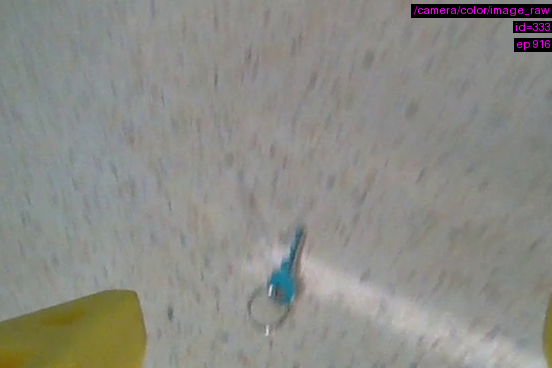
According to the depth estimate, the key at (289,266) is 20.0 centimeters from the camera.
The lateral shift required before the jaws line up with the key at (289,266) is 1.9 centimeters to the left.
